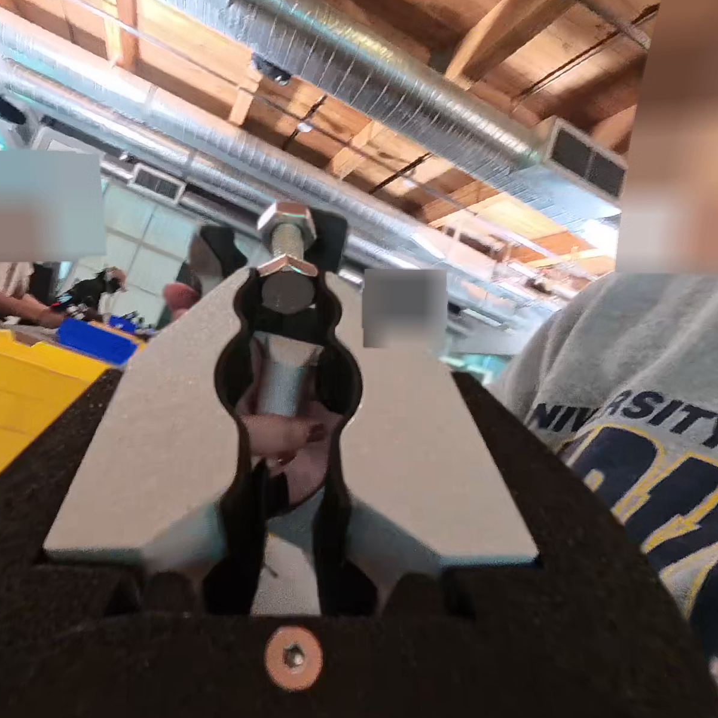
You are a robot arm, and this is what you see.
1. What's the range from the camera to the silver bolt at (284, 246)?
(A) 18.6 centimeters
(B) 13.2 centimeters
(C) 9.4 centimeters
B
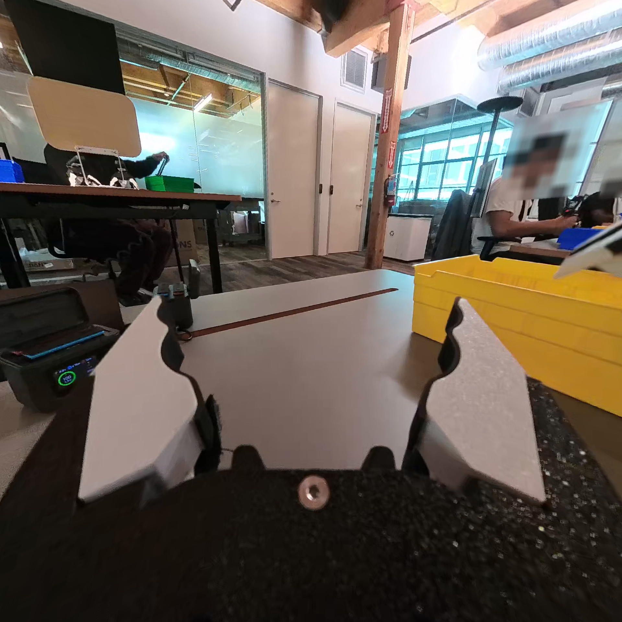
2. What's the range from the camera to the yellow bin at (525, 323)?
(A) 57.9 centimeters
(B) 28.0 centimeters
B
